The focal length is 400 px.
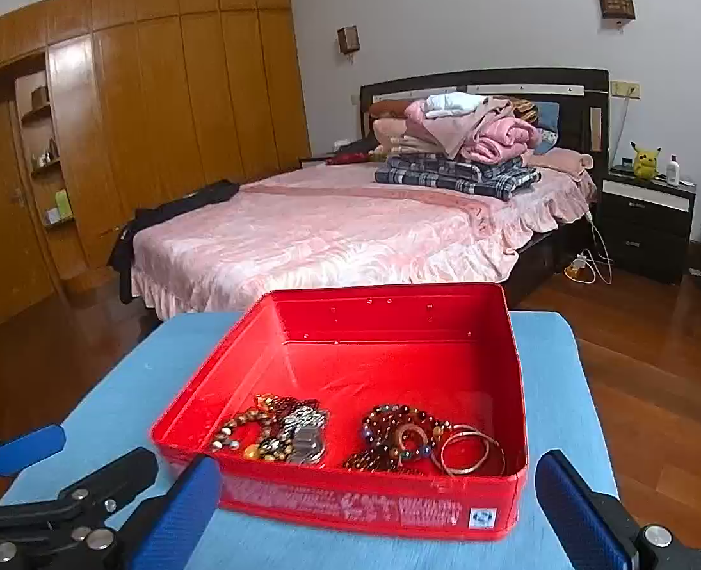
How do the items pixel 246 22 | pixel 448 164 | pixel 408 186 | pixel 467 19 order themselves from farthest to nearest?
1. pixel 246 22
2. pixel 467 19
3. pixel 408 186
4. pixel 448 164

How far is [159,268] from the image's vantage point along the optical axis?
129.3 cm

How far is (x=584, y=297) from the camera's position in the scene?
1433 mm

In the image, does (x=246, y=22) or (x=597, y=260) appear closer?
(x=597, y=260)

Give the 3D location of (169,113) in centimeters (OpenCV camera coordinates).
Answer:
(-147.8, -145.2, 277.7)

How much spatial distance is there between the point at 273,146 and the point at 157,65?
136.6cm

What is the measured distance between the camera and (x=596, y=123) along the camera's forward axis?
172.0cm

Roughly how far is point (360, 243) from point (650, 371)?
98.1cm

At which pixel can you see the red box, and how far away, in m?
[378,505], 0.192 m

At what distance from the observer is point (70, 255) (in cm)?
262.6

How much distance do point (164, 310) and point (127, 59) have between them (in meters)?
2.471

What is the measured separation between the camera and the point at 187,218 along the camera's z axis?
5.283 feet

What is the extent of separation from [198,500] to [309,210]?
1229mm

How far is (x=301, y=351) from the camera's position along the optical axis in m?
0.422

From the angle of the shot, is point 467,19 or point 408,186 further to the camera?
point 467,19

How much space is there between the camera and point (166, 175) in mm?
2899

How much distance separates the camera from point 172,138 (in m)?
2.854

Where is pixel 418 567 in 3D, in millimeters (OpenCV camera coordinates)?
(38, 164, 184)
